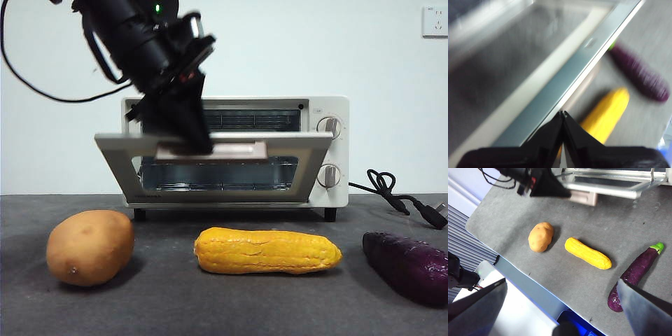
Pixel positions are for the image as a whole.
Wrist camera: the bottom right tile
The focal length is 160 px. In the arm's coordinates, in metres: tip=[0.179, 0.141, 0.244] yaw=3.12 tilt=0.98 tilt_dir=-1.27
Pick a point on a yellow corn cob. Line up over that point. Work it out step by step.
Yellow corn cob: at (587, 253)
Going straight down, the gripper lands at: (610, 319)
Gap right in the picture ~ -0.024 m
Gap up in the picture ~ 0.135 m
Picture right, in the arm's axes = (cos(yaw), sin(yaw)) = (cos(3.12), sin(3.12)) = (-1.000, 0.022)
Picture up, in the arm's axes = (-sin(yaw), cos(yaw)) = (-0.022, -1.000)
Move = gap right * picture right + gap up * picture up = -0.024 * (-1.000, 0.022) + 0.135 * (-0.022, -1.000) = (0.021, -0.136) m
Target = tip + move = (0.179, 0.141) + (0.021, -0.136) = (0.200, 0.005) m
Length of the move = sqrt(0.021**2 + (-0.136)**2) = 0.138 m
Lined up to begin with (within 0.02 m)? 0.138 >= 0.02, so no
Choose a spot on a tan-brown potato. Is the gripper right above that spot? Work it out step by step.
Tan-brown potato: at (540, 236)
Going straight down, the gripper lands at: (610, 319)
Gap right in the picture ~ -0.148 m
Gap up in the picture ~ 0.208 m
Picture right, in the arm's axes = (cos(yaw), sin(yaw)) = (cos(3.12), sin(3.12)) = (-1.000, 0.022)
Picture up, in the arm's axes = (-sin(yaw), cos(yaw)) = (-0.022, -1.000)
Move = gap right * picture right + gap up * picture up = -0.148 * (-1.000, 0.022) + 0.208 * (-0.022, -1.000) = (0.143, -0.211) m
Target = tip + move = (0.179, 0.141) + (0.143, -0.211) = (0.322, -0.070) m
Length of the move = sqrt(0.143**2 + (-0.211)**2) = 0.255 m
Lined up (within 0.02 m)? 0.255 >= 0.02, so no
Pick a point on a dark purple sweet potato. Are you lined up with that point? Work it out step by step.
Dark purple sweet potato: at (635, 273)
Going straight down, the gripper lands at: (610, 319)
Gap right in the picture ~ 0.063 m
Gap up in the picture ~ 0.071 m
Picture right, in the arm's axes = (cos(yaw), sin(yaw)) = (cos(3.12), sin(3.12)) = (-1.000, 0.022)
Picture up, in the arm's axes = (-sin(yaw), cos(yaw)) = (-0.022, -1.000)
Move = gap right * picture right + gap up * picture up = 0.063 * (-1.000, 0.022) + 0.071 * (-0.022, -1.000) = (-0.065, -0.070) m
Target = tip + move = (0.179, 0.141) + (-0.065, -0.070) = (0.114, 0.071) m
Length of the move = sqrt((-0.065)**2 + (-0.070)**2) = 0.096 m
Lined up (within 0.02 m)? 0.096 >= 0.02, so no
